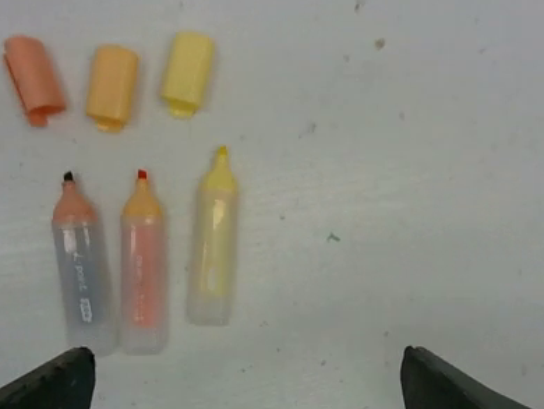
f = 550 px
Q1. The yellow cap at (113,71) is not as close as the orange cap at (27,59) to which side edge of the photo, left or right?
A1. left

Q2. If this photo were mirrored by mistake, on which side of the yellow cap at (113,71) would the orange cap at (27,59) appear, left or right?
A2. right

